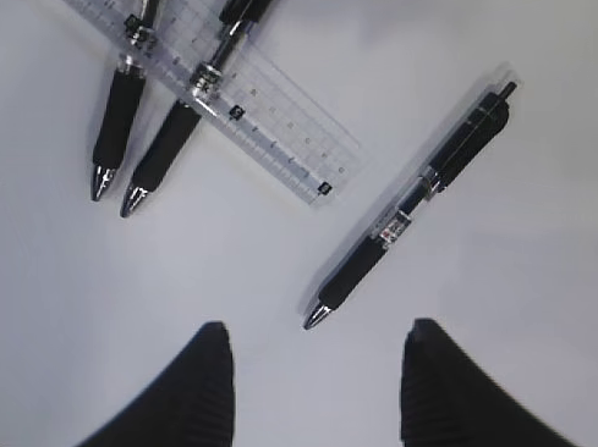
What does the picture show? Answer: Three black pens and a clear ruler lie on a white surface, with two dark gripper fingers at the bottom edge.
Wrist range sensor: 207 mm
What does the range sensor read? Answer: The wrist range sensor reads 207 mm.
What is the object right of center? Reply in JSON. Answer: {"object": "pen"}
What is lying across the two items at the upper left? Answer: A clear ruler is lying across two black pens.
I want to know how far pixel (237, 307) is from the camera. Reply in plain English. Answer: That's 28.3 centimeters.
